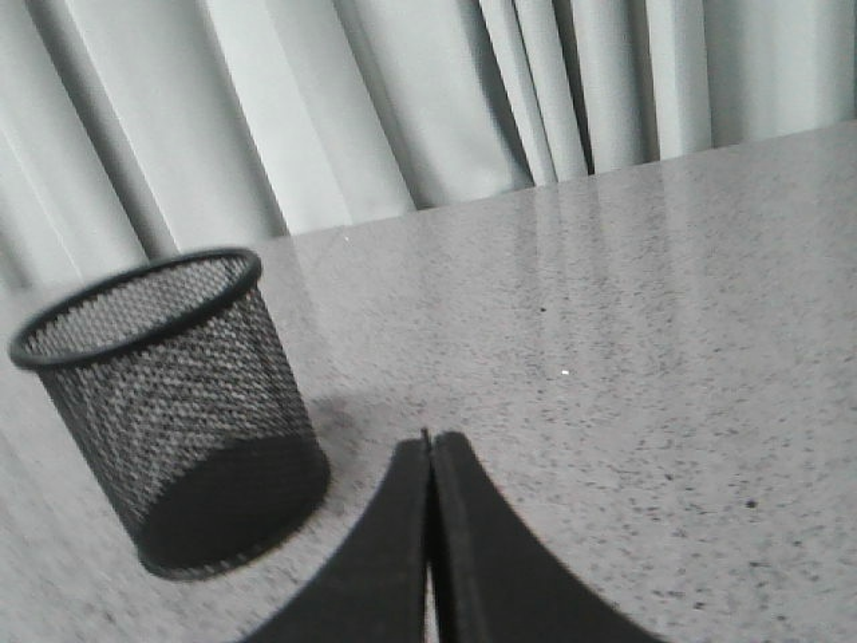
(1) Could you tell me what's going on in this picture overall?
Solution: A black mesh cup stands on a speckled grey surface, over on the left side of the view. Pale, pleated material that looks like a curtain hangs behind it. Dark gripper fingers poke in at the bottom of the picture.
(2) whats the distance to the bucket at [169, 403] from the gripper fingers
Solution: 135 mm
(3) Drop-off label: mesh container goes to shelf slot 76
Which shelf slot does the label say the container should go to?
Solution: The label says it should go to shelf slot 76.
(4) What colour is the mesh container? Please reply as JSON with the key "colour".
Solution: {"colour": "black"}
